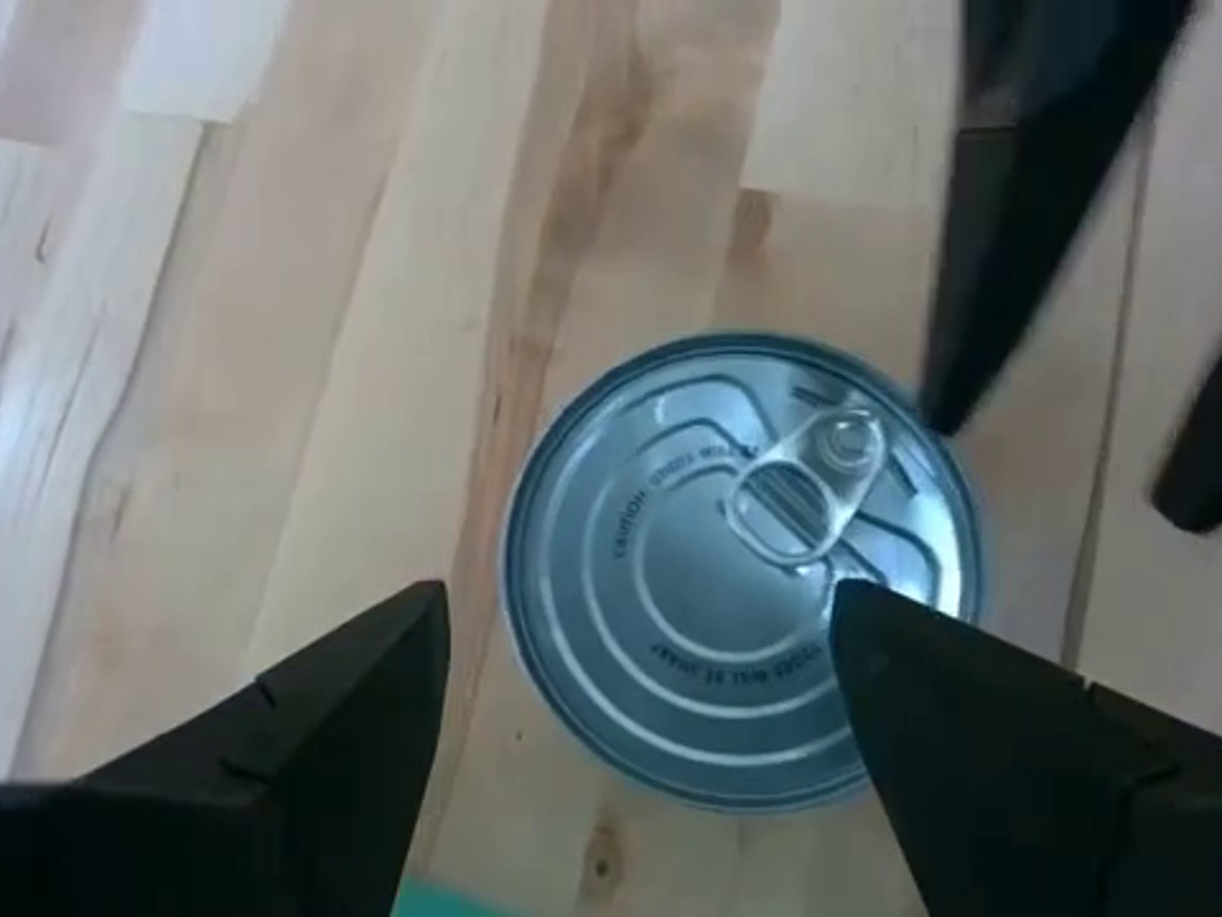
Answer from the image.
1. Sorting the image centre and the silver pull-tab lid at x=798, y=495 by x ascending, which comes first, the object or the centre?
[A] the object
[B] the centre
[B] the centre
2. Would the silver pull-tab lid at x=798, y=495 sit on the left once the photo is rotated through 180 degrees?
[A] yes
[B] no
[A] yes
